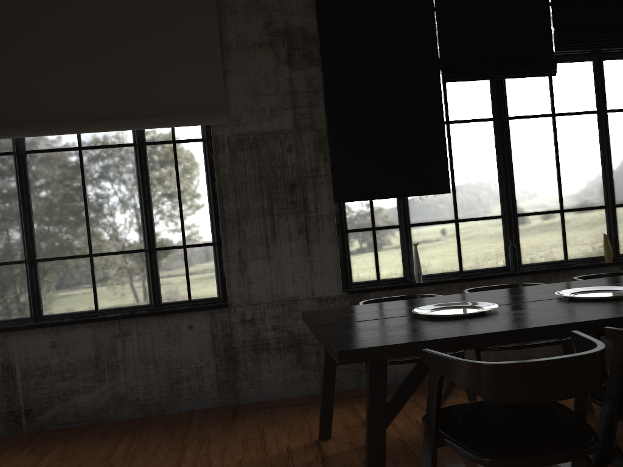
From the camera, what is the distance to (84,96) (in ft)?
16.6

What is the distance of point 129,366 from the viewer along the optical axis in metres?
5.17

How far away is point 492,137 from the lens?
5.71m

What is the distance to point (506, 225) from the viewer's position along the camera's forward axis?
5718 millimetres

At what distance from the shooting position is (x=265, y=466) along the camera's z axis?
12.3 ft

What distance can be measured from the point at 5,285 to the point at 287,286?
2682mm

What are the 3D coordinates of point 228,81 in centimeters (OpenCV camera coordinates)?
(-81, -165, 527)

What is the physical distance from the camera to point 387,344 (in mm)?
2596

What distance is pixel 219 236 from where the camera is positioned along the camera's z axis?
17.5 ft

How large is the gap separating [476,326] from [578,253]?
3652 mm

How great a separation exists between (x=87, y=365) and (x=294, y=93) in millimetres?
3301

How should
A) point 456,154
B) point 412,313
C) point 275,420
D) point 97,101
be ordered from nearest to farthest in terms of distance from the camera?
point 412,313 < point 275,420 < point 97,101 < point 456,154

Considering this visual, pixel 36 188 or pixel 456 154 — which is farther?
pixel 456 154

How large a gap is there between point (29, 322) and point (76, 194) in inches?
50.8

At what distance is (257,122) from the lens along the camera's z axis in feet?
17.4

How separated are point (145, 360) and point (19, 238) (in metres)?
1.66

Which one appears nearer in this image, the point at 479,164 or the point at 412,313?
the point at 412,313

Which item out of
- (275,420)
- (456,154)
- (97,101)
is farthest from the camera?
(456,154)

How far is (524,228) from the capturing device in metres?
5.76

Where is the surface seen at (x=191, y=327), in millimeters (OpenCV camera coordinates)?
(-1162, 744, 5239)

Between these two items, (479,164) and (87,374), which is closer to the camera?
(87,374)

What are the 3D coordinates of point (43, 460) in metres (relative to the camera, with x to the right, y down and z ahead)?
(-2.13, 1.66, 4.28)

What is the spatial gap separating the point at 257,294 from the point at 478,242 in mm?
2391
